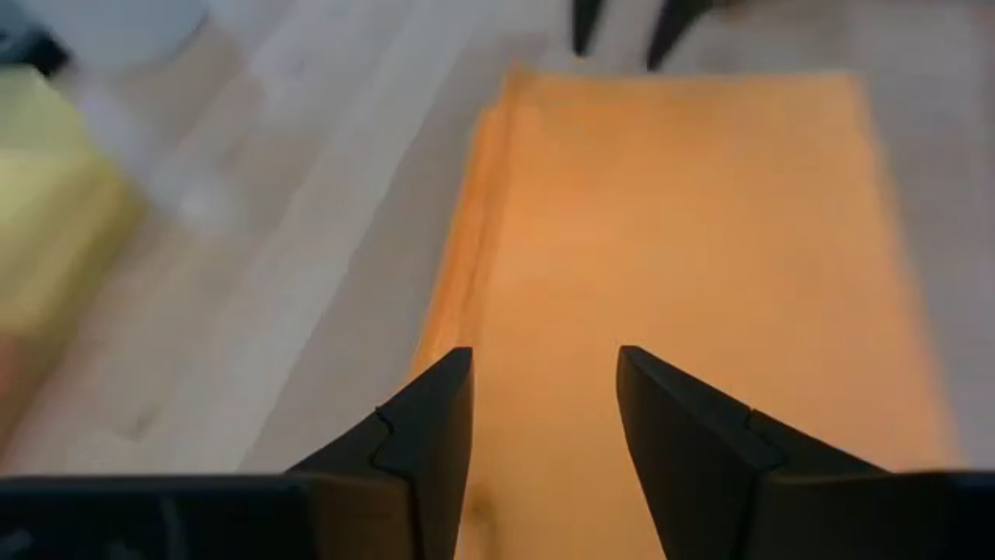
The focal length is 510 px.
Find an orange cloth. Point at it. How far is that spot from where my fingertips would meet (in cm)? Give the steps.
Where the fingertips would meet: at (548, 372), depth ≈ 11.0 cm
Orange cloth: at (675, 223), depth ≈ 19.4 cm
Forward = object depth − fingertip depth = 19.4 − 11.0 = 8.4 cm
Right of the fingertips ≈ 5.7 cm
Down from the fingertips ≈ -4.3 cm
Total distance = √(forward² + right² + down²) = √(8.4² + 5.7² + (-4.3)²) = 11.0 cm
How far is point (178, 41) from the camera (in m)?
0.34
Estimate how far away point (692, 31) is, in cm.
24.9
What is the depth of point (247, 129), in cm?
27.7
